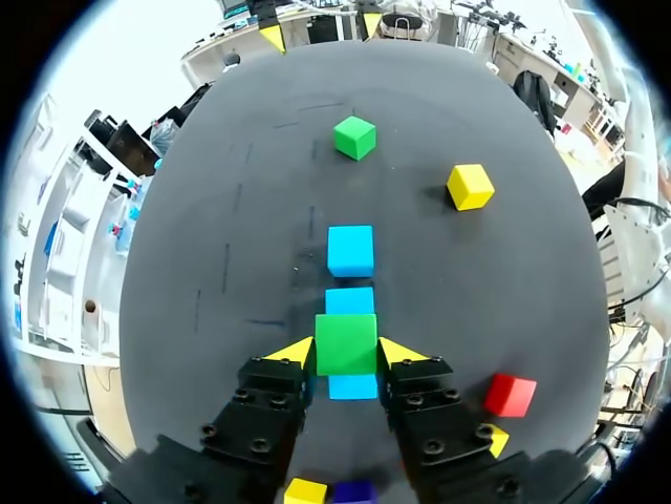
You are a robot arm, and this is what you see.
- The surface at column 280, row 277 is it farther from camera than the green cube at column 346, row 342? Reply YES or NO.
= YES
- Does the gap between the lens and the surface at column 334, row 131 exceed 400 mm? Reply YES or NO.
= NO
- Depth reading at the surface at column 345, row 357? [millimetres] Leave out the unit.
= 92
